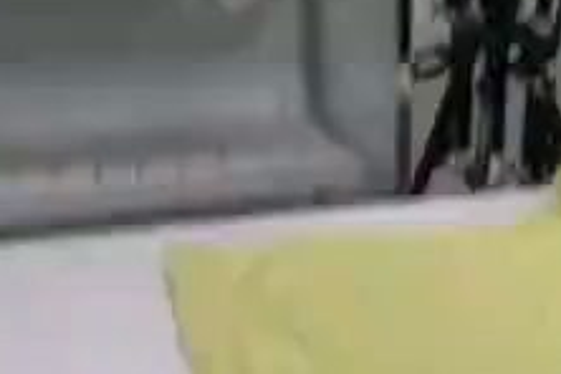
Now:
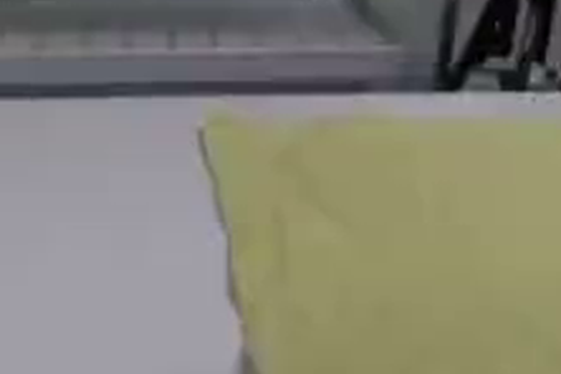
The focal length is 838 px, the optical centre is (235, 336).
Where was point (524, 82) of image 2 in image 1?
[484, 175]
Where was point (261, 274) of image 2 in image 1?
out of view
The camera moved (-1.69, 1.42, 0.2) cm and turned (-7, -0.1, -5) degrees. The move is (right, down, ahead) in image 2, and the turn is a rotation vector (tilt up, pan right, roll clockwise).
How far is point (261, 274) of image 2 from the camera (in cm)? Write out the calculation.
Same point in image 1: out of view, so can't triangulate
Depth by eye ≈ 37.8 cm
